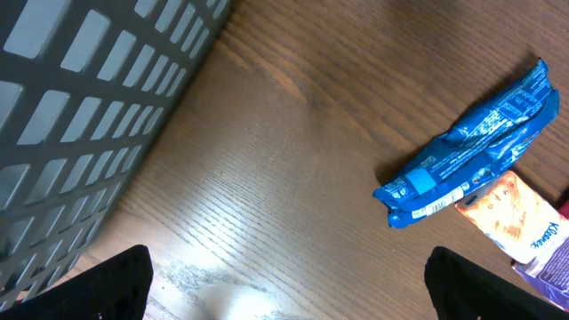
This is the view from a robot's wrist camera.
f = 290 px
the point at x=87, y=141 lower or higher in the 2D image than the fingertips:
higher
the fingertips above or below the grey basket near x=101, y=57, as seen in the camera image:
below
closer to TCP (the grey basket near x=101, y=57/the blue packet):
the grey basket
